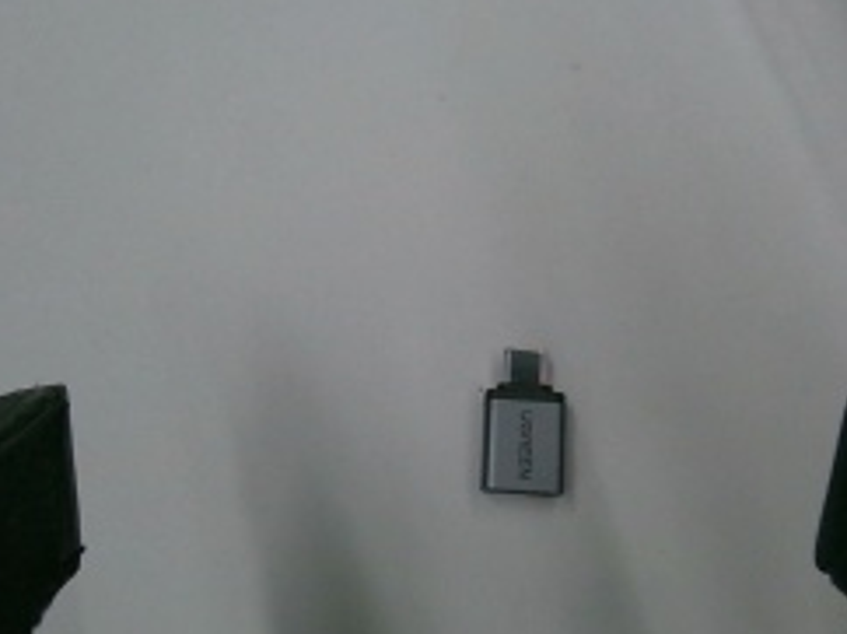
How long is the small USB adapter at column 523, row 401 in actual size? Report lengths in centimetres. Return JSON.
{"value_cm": 2.6}
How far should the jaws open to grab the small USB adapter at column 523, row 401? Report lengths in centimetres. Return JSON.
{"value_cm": 1.4}
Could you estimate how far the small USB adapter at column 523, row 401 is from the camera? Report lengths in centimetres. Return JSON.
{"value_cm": 13.8}
